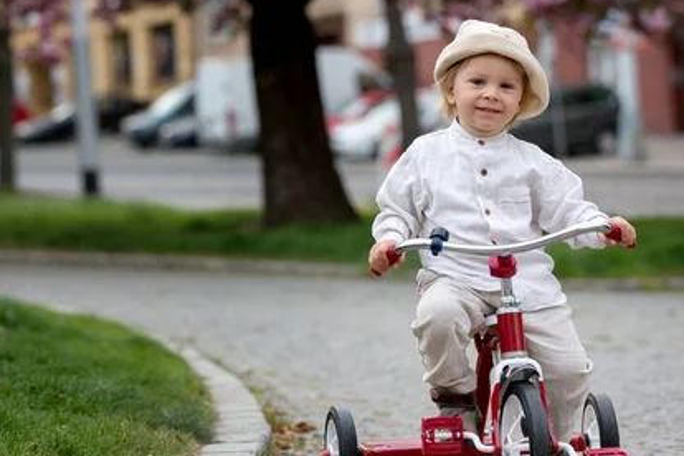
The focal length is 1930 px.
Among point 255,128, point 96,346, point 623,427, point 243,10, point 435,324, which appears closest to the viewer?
point 435,324

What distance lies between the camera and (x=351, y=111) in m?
42.9

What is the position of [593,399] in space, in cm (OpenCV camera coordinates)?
(87, 59, 666)

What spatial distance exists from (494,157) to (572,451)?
98 centimetres

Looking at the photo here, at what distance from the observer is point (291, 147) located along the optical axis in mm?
19560

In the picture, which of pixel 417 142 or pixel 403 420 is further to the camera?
pixel 403 420

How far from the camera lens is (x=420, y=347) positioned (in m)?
6.31

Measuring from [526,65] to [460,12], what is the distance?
40.8ft

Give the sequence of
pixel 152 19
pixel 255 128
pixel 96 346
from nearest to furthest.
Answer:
1. pixel 96 346
2. pixel 255 128
3. pixel 152 19

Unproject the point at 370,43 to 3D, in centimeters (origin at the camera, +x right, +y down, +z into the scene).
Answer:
(85, -542, 5681)

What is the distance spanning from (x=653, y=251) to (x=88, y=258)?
5.85 meters

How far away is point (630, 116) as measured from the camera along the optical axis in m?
33.0

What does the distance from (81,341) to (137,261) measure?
780cm

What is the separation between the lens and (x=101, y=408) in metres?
7.67

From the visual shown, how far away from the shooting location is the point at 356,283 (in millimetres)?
15885

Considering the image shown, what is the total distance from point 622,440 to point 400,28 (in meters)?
17.1

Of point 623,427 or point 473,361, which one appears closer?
point 623,427

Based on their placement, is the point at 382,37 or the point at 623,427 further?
the point at 382,37

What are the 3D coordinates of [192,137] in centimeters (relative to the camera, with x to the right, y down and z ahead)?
(-386, -232, 4978)

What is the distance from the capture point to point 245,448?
7.37 m

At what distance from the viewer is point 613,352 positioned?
10.9m

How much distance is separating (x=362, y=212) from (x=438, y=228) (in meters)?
16.7

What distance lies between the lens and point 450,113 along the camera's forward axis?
661cm
